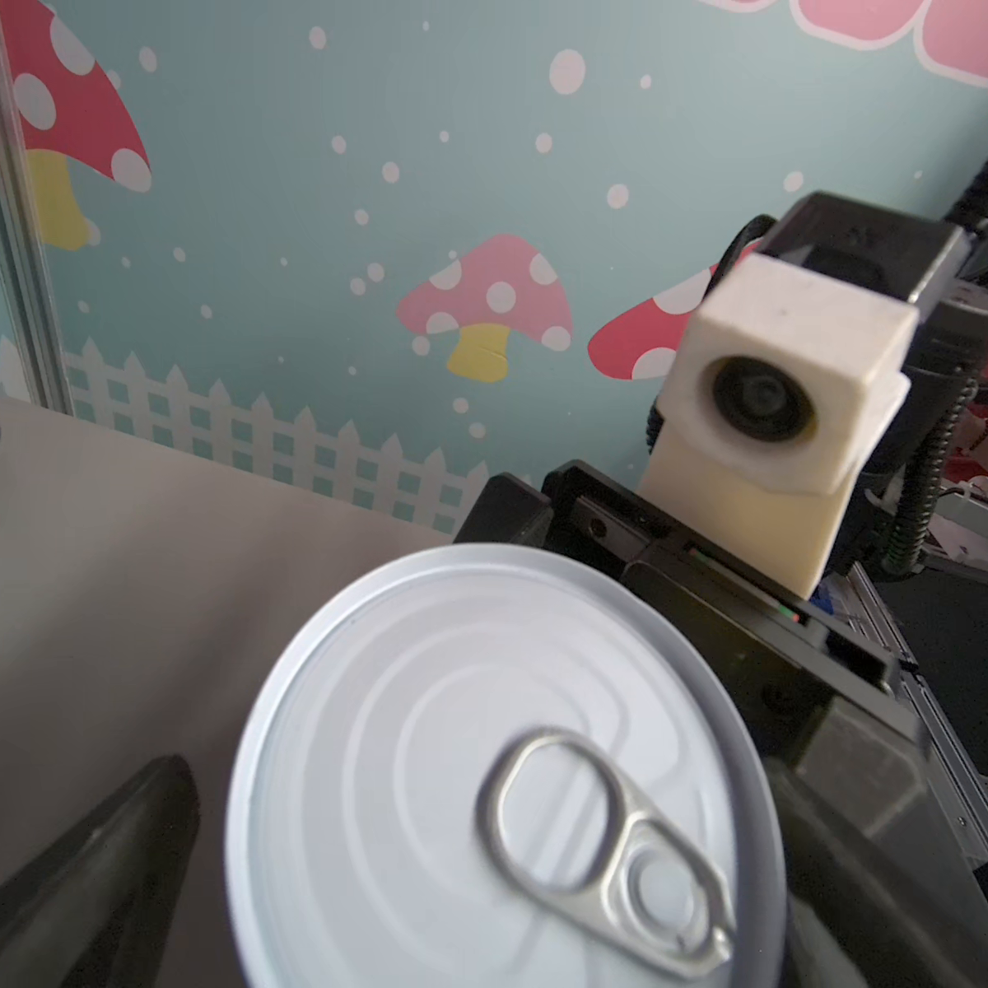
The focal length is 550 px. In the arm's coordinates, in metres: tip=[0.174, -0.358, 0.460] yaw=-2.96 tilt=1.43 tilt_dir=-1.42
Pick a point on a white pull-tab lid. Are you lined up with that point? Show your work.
White pull-tab lid: pixel (477, 646)
Going straight down, the gripper lands at: (457, 796)
Offset right in the image: about 0.000 m
Offset up in the image: about 0.014 m
Image right, in the arm's axes = (cos(yaw), sin(yaw)) = (cos(-2.96), sin(-2.96)) = (-0.984, -0.181)
Image up, in the arm's axes = (-sin(yaw), cos(yaw)) = (0.181, -0.984)
Move = offset right * image right + offset up * image up = 0.000 * (-0.984, -0.181) + 0.014 * (0.181, -0.984) = (0.003, -0.014) m
Target = tip + move = (0.174, -0.358) + (0.003, -0.014) = (0.177, -0.372) m
Distance to move = sqrt(0.003^2 + (-0.014)^2) = 0.014 m
Lined up (within 0.02 m)? 0.014 < 0.02, so yes
